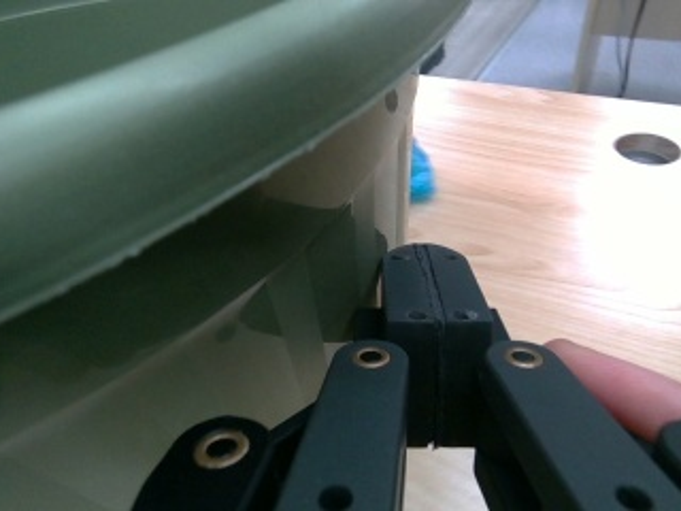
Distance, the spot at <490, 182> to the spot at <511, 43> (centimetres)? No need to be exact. 223
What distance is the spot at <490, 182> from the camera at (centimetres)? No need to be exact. 35
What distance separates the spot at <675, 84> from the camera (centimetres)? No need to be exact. 174
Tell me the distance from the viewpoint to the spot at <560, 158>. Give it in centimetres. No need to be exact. 36
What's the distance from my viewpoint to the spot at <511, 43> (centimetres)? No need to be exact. 221
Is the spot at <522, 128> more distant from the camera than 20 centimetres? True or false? True
